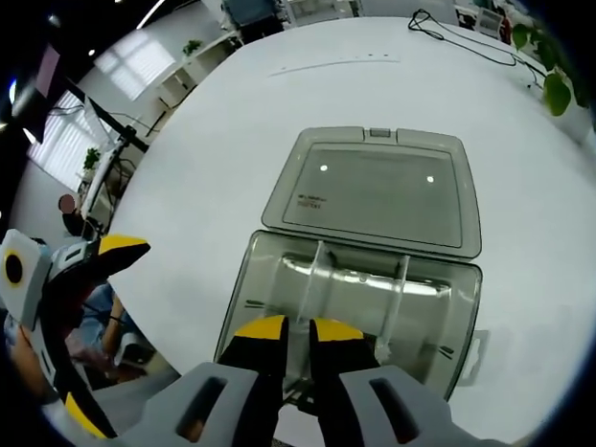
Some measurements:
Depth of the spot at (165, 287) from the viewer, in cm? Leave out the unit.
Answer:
23.0
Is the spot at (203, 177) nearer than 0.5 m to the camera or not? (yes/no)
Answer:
Yes.
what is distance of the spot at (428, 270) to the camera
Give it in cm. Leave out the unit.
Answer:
11.3
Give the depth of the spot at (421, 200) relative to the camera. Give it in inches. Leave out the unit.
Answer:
5.2
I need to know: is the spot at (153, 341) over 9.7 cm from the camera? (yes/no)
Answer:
Yes.
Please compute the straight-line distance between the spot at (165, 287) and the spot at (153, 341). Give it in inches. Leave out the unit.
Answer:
3.6
